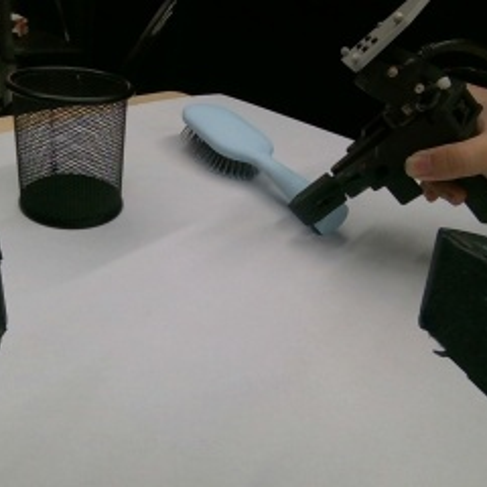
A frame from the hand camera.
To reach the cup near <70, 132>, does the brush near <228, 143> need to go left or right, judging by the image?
Left
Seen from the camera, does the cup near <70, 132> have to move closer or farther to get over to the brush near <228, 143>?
Farther
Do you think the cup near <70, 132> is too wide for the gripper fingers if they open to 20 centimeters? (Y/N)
N
